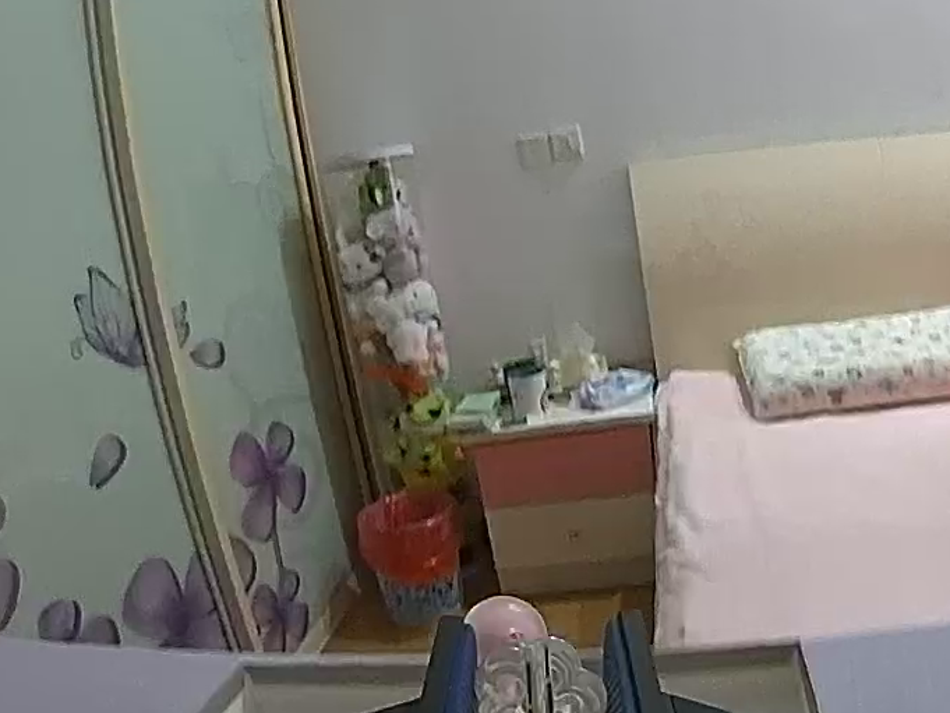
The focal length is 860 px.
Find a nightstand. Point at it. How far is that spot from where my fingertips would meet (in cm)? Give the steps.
Where the fingertips would meet: at (549, 661), depth ≈ 12.9 cm
Nightstand: at (569, 477), depth ≈ 208.7 cm
Ahead = object depth - fingertip depth = 208.7 - 12.9 = 195.8 cm
Right of the fingertips ≈ 6.6 cm
Down from the fingertips ≈ 9.5 cm
Straight-line distance = √(ahead² + right² + down²) = √(195.8² + 6.6² + 9.5²) = 196.1 cm
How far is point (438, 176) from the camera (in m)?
2.30
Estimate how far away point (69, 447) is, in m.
1.31
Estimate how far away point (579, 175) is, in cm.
224.3
